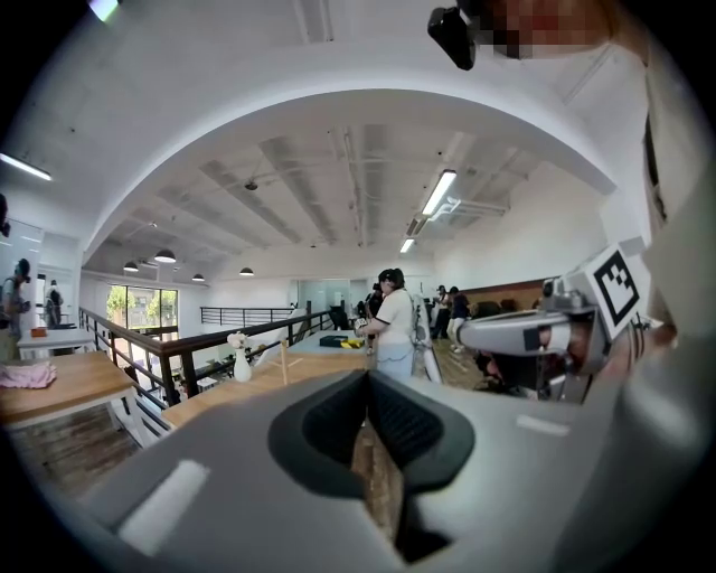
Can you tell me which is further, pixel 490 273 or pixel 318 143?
pixel 490 273

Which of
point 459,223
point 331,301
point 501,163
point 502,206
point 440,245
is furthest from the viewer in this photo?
point 331,301

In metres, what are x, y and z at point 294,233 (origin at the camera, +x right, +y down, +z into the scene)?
(-2.578, -1.987, 5.992)

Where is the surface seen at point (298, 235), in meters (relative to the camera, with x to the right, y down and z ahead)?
(-2.504, -1.942, 6.157)

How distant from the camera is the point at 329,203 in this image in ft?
13.171

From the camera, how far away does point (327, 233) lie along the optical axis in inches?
228.63

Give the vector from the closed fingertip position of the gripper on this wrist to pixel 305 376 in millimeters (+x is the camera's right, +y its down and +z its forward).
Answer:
(-374, 534, 870)

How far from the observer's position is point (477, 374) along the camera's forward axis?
7.253ft

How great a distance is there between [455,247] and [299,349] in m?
5.021

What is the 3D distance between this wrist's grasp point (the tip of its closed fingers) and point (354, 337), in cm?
217.3

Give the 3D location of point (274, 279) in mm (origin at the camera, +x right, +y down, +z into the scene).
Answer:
(-3583, -259, 6400)

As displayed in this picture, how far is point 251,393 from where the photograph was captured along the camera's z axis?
2.296 ft

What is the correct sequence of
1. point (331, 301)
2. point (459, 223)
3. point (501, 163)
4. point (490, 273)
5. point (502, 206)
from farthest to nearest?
point (331, 301), point (459, 223), point (490, 273), point (502, 206), point (501, 163)

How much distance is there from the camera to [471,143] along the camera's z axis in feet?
5.230

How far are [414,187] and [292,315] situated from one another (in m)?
5.057

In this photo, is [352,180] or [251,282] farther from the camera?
[251,282]

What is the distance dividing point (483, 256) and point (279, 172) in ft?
14.580

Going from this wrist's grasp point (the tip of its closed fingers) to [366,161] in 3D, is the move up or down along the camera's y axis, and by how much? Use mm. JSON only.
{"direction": "up", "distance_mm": 1745}

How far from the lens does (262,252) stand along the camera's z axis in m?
6.432

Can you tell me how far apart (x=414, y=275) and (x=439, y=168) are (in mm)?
4355

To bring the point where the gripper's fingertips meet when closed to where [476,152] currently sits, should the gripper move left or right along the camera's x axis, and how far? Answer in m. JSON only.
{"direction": "right", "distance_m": 1.634}

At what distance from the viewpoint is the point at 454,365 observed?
274.7 centimetres

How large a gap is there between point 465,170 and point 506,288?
240.7cm

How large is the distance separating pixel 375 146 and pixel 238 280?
7.125m

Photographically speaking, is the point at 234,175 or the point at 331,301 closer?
the point at 234,175

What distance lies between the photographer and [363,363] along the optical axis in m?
1.231

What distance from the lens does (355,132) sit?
5.950 ft
